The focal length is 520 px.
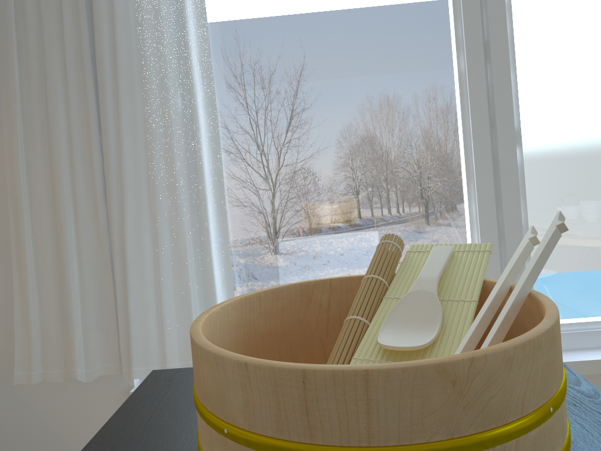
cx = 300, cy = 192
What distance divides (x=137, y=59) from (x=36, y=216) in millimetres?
649

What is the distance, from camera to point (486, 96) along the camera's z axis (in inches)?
73.3

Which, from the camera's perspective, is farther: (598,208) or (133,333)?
(598,208)

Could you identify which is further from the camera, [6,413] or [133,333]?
[6,413]

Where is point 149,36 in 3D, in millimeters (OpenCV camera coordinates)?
(-511, -529, 1755)

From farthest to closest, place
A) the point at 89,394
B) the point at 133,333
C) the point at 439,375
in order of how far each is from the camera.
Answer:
the point at 89,394
the point at 133,333
the point at 439,375

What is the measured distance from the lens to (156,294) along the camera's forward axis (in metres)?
1.75

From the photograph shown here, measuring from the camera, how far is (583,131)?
6.18 feet

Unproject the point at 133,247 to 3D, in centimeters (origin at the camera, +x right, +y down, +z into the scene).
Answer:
(-56, 18, 174)

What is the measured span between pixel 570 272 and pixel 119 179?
1.64 metres

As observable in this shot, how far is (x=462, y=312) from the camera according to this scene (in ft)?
1.94

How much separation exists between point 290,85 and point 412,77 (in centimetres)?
45

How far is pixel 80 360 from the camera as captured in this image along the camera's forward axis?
1753mm

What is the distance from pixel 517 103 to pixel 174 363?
1.51m

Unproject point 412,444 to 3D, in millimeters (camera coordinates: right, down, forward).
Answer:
(81, 182, 375)

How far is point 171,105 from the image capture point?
68.9 inches

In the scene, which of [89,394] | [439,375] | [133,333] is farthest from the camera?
[89,394]

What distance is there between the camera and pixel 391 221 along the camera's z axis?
6.29 feet

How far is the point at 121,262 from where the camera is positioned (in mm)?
1749

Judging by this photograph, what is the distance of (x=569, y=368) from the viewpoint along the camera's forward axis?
69 cm

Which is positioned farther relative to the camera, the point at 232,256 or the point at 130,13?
the point at 232,256

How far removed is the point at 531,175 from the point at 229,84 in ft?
3.80

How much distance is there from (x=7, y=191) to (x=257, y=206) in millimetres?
872
